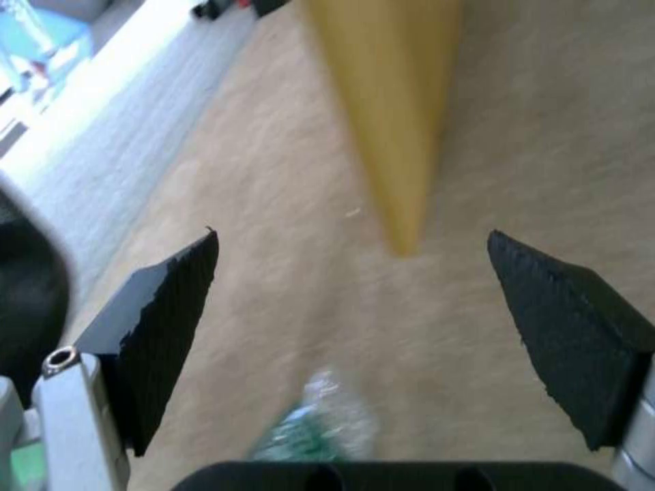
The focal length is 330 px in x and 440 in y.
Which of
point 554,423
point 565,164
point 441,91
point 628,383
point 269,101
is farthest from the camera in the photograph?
point 269,101

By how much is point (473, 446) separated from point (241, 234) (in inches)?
13.68

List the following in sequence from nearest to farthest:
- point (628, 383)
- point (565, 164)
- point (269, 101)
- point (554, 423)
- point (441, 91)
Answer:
1. point (628, 383)
2. point (554, 423)
3. point (565, 164)
4. point (441, 91)
5. point (269, 101)

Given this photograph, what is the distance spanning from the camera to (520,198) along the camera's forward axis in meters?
0.301

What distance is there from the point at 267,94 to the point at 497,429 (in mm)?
567

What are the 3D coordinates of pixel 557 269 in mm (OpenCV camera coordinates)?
(64, 6, 93)

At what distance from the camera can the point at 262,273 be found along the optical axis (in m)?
0.407

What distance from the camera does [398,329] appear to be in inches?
11.60

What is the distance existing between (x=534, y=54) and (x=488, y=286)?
0.788 feet

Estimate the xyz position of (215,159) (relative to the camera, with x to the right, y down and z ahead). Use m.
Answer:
(-0.209, -0.115, 0.612)

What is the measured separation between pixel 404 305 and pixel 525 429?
0.378ft

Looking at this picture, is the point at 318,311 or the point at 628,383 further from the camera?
the point at 318,311

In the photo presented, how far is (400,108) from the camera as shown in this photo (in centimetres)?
29.7

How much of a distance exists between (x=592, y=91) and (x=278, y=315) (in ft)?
1.170

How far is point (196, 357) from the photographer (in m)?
0.396

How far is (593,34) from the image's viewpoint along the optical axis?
0.354 meters

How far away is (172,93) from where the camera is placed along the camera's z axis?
0.908 meters

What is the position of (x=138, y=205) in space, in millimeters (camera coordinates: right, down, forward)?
(-381, -56, 660)

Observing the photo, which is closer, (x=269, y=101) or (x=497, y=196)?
(x=497, y=196)

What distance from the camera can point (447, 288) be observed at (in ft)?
0.952

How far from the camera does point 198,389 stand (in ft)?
1.209

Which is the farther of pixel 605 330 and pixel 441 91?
pixel 441 91

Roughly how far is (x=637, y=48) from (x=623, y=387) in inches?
15.02
